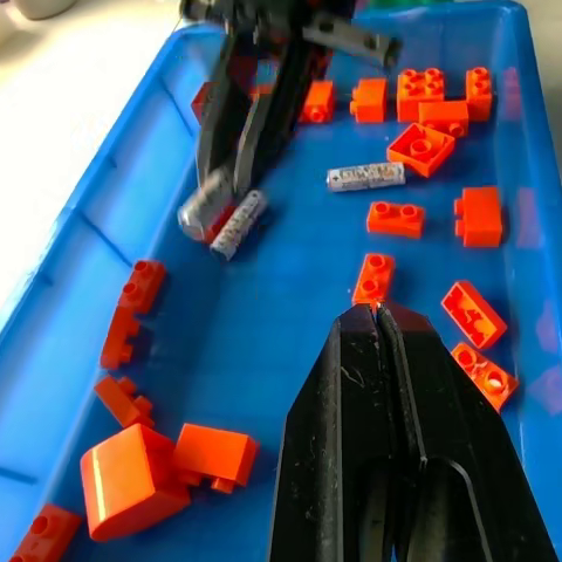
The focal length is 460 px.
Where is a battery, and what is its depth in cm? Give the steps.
Position in the image: (370, 176)
Opposite edges: (326, 182), (404, 172)
Apparent size = sqrt((404 - 326)^2 + (182 - 172)^2) = 79 px
Actual size ≈ 4.6 cm
Depth = focal length * actual size / apparent size = 460 * 4.6 / 79 = 26.8 cm
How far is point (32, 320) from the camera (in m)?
0.206
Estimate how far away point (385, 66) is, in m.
0.189
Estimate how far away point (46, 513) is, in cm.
19.3
